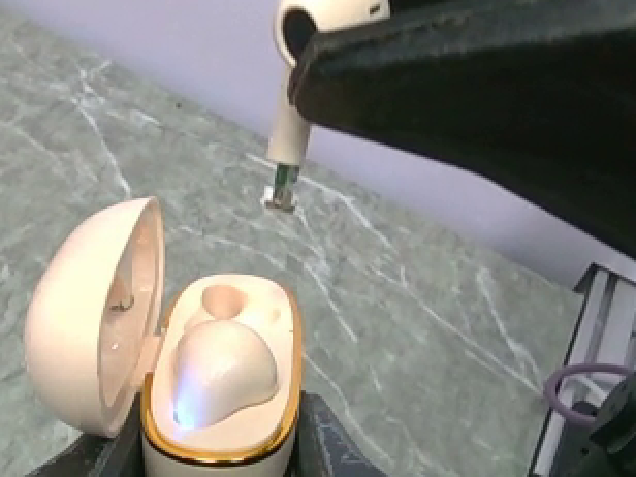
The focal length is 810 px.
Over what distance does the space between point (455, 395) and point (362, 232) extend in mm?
175

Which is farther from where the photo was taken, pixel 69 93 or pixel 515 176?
pixel 69 93

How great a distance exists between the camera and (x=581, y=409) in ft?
1.843

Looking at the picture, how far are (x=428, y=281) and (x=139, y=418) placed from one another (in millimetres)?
539

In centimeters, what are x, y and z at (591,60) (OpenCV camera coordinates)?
(3.1, -2.0, 9.6)

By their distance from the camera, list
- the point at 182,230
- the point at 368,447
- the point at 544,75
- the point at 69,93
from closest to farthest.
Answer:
the point at 544,75 < the point at 368,447 < the point at 182,230 < the point at 69,93

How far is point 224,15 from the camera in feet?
2.501

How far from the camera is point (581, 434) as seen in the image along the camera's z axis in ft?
1.772

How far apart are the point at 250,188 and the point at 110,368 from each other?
571 mm

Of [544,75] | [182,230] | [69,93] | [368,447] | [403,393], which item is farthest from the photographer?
[69,93]

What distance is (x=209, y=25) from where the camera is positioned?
77.3 centimetres

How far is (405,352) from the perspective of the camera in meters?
0.570

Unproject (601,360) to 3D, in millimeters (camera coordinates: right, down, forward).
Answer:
(216, 94, 626)

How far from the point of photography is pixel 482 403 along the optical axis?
0.552 metres

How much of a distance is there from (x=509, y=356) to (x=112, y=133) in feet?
1.212

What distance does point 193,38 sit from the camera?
78.7 cm

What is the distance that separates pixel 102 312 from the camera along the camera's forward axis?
0.104m

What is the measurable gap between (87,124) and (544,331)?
1.342ft

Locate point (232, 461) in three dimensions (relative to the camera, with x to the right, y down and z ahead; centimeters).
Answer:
(-1.1, 2.9, 10.4)

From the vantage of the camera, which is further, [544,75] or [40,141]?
[40,141]

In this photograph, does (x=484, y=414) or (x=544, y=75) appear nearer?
(x=544, y=75)

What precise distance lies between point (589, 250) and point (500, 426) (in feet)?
0.806

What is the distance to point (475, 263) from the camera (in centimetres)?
68.5
